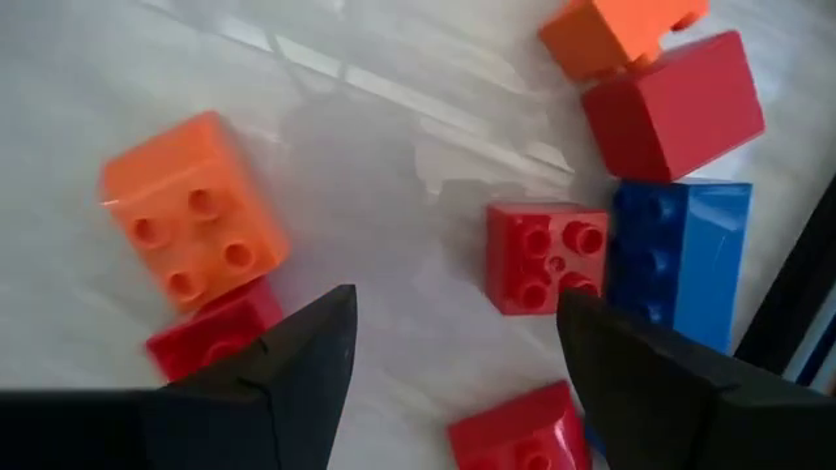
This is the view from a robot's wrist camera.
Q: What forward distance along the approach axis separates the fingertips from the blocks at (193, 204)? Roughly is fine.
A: 1 cm
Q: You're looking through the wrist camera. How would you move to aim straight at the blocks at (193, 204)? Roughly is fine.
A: 7 cm left; 2 cm up
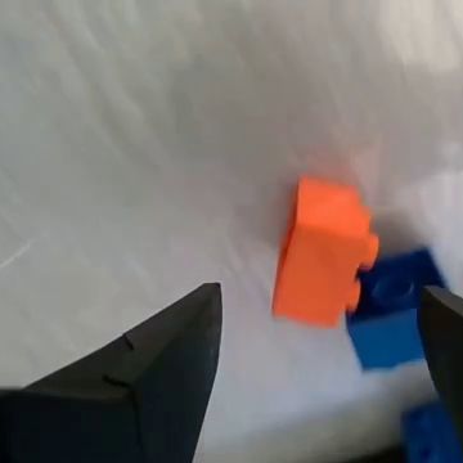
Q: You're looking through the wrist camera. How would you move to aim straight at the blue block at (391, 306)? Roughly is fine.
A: 2 cm right; 1 cm down
